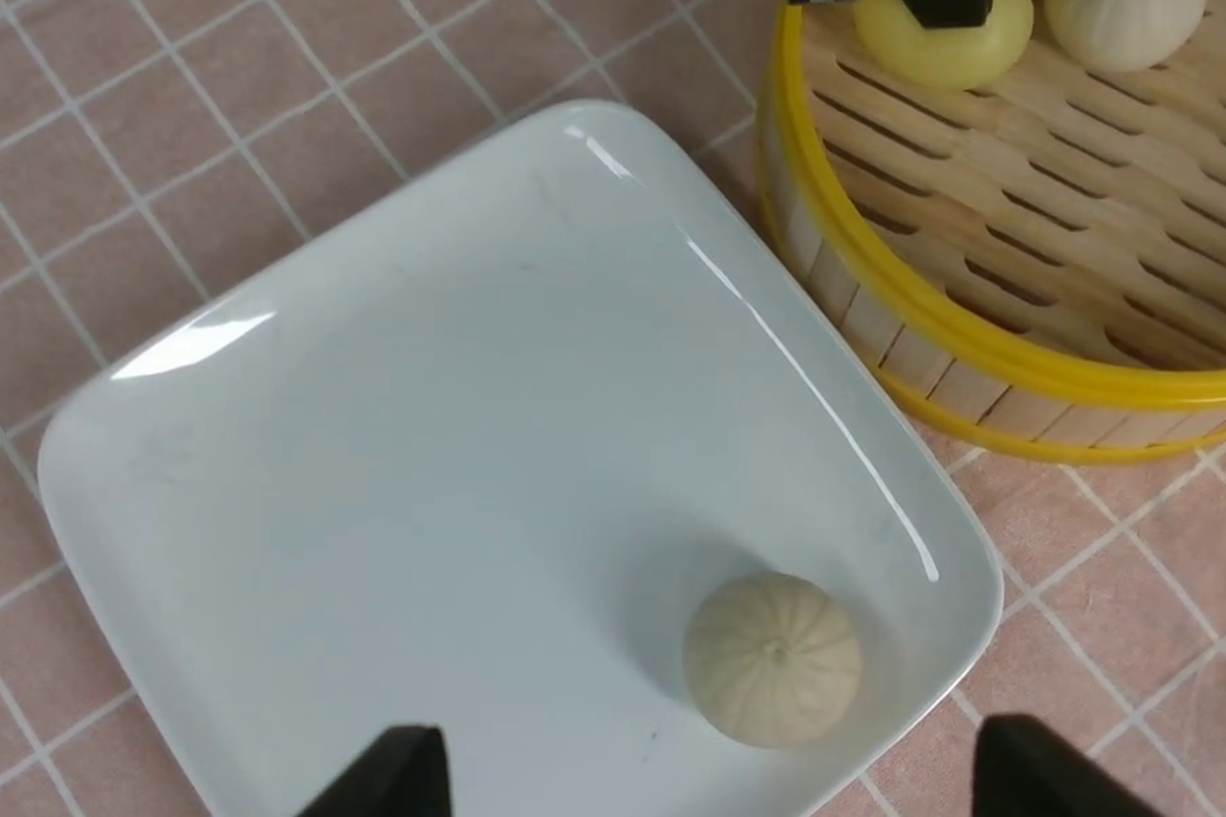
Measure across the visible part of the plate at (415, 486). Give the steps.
Actual size ~ 25.0 cm
Opposite edges: (192, 781), (835, 333)
Size in the image = sqrt((835 - 192)**2 + (781 - 333)**2) = 784 px
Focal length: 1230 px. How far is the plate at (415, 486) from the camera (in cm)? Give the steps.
Depth = focal length * actual size / size in the image = 1230 * 25.0 / 784 = 39.2 cm
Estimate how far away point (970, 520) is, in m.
0.39
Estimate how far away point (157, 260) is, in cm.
43.9
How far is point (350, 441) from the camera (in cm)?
41.7
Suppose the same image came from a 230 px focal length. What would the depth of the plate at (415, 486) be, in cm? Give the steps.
Depth = focal length * actual size / size in the image = 230 * 25.0 / 784 = 7.3 cm
